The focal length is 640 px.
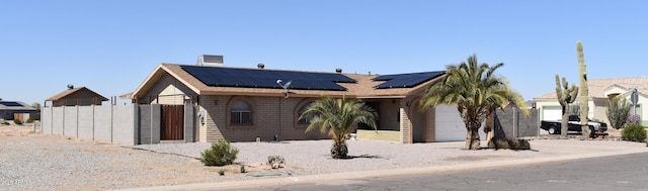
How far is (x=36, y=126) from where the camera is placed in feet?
196

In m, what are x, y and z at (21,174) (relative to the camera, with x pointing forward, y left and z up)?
(16.33, 7.67, -2.01)

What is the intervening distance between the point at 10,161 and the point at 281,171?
9.02 metres

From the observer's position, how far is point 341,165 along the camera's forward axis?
1986 cm

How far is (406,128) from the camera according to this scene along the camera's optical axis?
102 ft

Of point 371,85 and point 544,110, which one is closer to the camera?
point 371,85

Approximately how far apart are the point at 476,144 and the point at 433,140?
5497mm

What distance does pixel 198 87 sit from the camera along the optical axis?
1139 inches

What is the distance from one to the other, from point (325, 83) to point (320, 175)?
1880cm

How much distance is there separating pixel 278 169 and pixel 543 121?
3325 centimetres

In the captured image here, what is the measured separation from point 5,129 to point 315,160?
129 feet

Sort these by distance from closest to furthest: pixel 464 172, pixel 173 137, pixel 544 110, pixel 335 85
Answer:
pixel 464 172
pixel 173 137
pixel 335 85
pixel 544 110

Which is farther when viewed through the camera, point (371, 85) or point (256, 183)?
point (371, 85)

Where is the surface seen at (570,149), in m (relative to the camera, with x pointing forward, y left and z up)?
(28.86, -11.07, -2.41)

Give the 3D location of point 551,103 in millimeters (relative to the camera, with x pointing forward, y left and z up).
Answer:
(59656, -21089, -752)

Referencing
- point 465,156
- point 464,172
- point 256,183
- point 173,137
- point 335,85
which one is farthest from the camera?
point 335,85

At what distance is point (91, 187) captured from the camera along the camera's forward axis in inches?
551

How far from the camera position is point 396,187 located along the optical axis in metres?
14.4

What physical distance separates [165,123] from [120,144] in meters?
2.31

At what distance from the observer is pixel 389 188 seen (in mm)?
14250

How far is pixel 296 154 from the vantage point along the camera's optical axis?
24.0m

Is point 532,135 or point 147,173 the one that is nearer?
point 147,173

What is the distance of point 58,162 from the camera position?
19812mm
